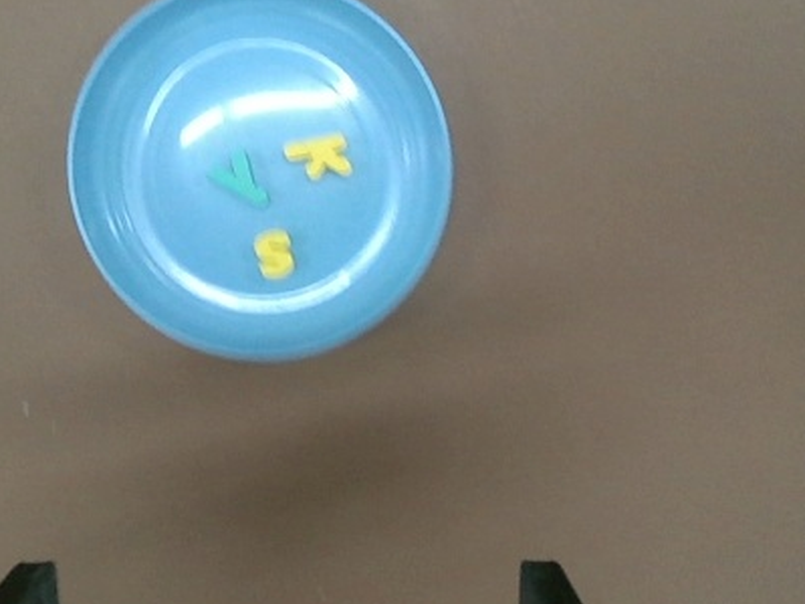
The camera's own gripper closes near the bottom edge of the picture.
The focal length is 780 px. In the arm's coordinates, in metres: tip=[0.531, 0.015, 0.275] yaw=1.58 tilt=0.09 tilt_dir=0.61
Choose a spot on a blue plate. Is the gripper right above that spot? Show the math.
Blue plate: at (376, 275)
Going straight down, the gripper lands at: (298, 322)
Gap right in the picture ≈ 0.043 m
Gap up in the picture ≈ 0.024 m
Picture right, in the arm's axes = (cos(yaw), sin(yaw)) = (cos(1.58), sin(1.58)) = (-0.009, 1.000)
Picture up, in the arm's axes = (-sin(yaw), cos(yaw)) = (-1.000, -0.009)
Move = gap right × picture right + gap up × picture up = 0.043 × (-0.009, 1.000) + 0.024 × (-1.000, -0.009) = (-0.024, 0.043) m
Target = tip + move = (0.531, 0.015) + (-0.024, 0.043) = (0.507, 0.058) m
Length of the move = √((-0.024)² + 0.043²) = 0.049 m
Lined up (within 0.02 m)? 0.049 ≥ 0.02, so no
